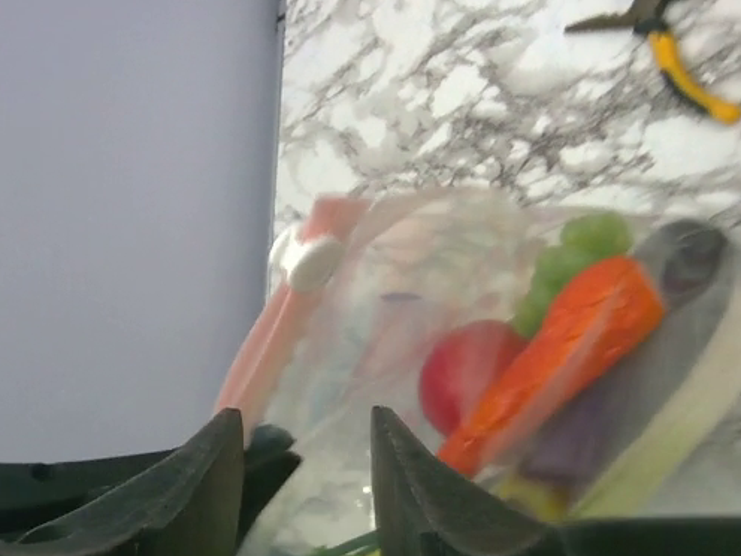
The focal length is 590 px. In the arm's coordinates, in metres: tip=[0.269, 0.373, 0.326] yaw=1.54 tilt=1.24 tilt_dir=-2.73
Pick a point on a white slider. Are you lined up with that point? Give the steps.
White slider: at (308, 263)
Where the gripper would land if lowered straight down: (728, 427)
Offset right in the picture ≈ 0.014 m, ignoring height (the point only appears left of the landing spot because of the viewpoint)
Offset up in the picture ≈ 0.036 m
Picture right, in the arm's axes = (cos(yaw), sin(yaw)) = (cos(1.54), sin(1.54)) = (0.031, 1.000)
Picture up, in the arm's axes = (-sin(yaw), cos(yaw)) = (-1.000, 0.031)
Move = offset right × picture right + offset up × picture up = 0.014 × (0.031, 1.000) + 0.036 × (-1.000, 0.031) = (-0.036, 0.015) m
Goal = tip + move = (0.269, 0.373) + (-0.036, 0.015) = (0.233, 0.388) m
Distance to move = √((-0.036)² + 0.015²) = 0.039 m
Lined up (within 0.02 m)? 0.039 ≥ 0.02, so no
